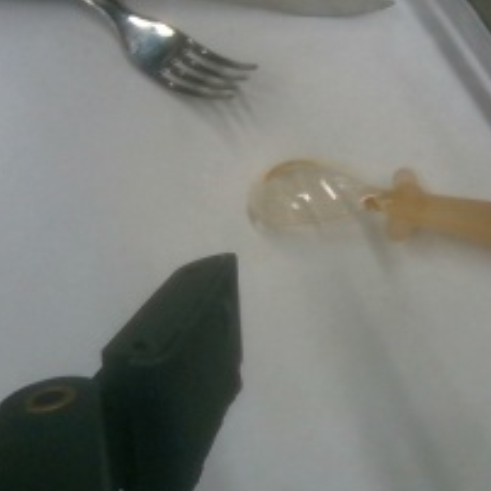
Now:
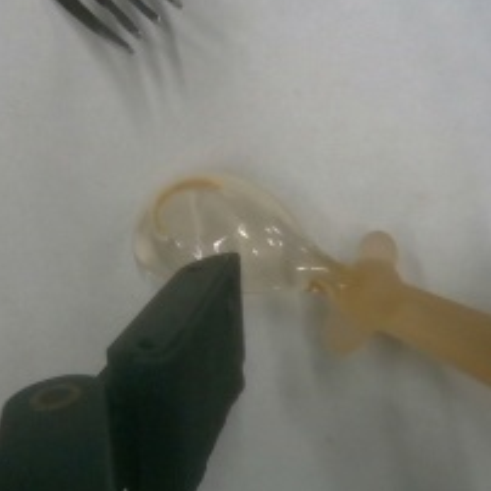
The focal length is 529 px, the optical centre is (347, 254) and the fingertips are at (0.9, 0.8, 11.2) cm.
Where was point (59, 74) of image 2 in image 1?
[178, 130]
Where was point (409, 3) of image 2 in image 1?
[379, 51]
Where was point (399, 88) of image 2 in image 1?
[387, 96]
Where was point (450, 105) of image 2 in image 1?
[420, 99]
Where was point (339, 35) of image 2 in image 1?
[343, 76]
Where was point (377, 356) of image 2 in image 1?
[420, 241]
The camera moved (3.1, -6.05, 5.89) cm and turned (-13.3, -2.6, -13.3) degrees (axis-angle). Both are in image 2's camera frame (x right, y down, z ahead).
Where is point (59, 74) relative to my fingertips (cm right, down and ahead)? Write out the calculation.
Same point in image 1: (178, 130)
Lens distortion: small
Corrected for the turn = (178, 130) rotated by (13.3, 2.6, 13.3) degrees = (240, -43)
Disparity in x = 240 - 59 = 181 px
Pixels from centre = 240 - 347 = -107 px
Depth = (focal length * move right - pixels from centre * move ahead) / disparity = (529 * 3.1 - (-107) * 5.89) / 181 = (1639.9 - (-630.23)) / 181 = 2270.13 / 181 = 12.5 cm
Right of the camera = (x - centre x) * depth / focal length = (59 - 347) * 12.5 / 529 = -6.8 cm
Down from the camera = (y - centre y) * depth / focal length = (74 - 254) * 12.5 / 529 = -4.3 cm
Offset = (right, down, depth) - fingertips = (-6.8, -4.3, 12.5) - (0.9, 0.8, 11.2) = (-7.7, -5.1, 1.3) cm
If I closed now, would that point be between the fingertips? no
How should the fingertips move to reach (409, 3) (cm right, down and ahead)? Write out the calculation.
Same point in image 1: (379, 51)
Lens distortion: small
Corrected for the turn = (379, 51) rotated by (13.3, 2.6, 13.3) degrees = (476, -89)
Disparity in y = -89 - 3 = -92 px
Pixels from centre = -89 - 254 = -343 px
Depth = (focal length * move down - pixels from centre * move ahead) / disparity = (529 * (-6.05) - (-343) * 5.89) / (-92) = (-3200.45 - (-2020.27)) / (-92) = -1180.18 / (-92) = 12.8 cm
Right of the camera = (x - centre x) * depth / focal length = (409 - 347) * 12.8 / 529 = 1.5 cm
Down from the camera = (y - centre y) * depth / focal length = (3 - 254) * 12.8 / 529 = -6.1 cm
Offset = (right, down, depth) - fingertips = (1.5, -6.1, 12.8) - (0.9, 0.8, 11.2) = (0.6, -6.9, 1.6) cm
If I closed now, would that point be between the fingertips? no
